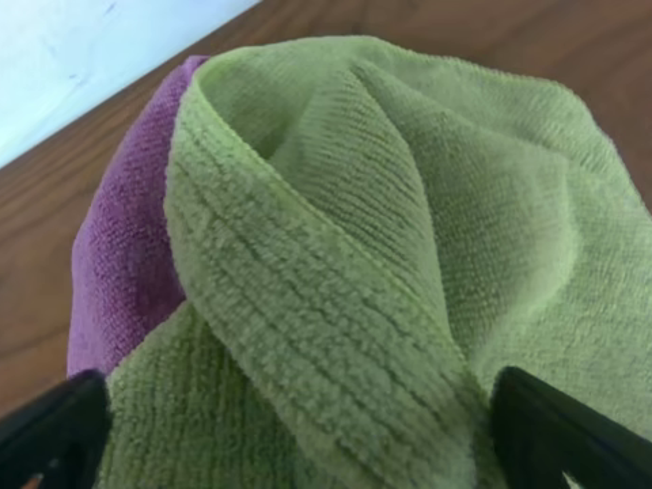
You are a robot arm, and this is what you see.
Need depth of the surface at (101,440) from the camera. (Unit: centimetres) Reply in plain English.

The depth of the surface at (101,440) is 9.1 cm.

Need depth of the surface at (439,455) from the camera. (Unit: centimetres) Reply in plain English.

The depth of the surface at (439,455) is 8.2 cm.

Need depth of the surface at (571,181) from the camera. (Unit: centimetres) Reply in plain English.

The depth of the surface at (571,181) is 13.7 cm.

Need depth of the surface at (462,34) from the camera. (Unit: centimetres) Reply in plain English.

The depth of the surface at (462,34) is 24.4 cm.

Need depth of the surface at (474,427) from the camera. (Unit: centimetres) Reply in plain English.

The depth of the surface at (474,427) is 8.5 cm.

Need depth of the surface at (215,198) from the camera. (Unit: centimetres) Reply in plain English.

The depth of the surface at (215,198) is 9.6 cm.

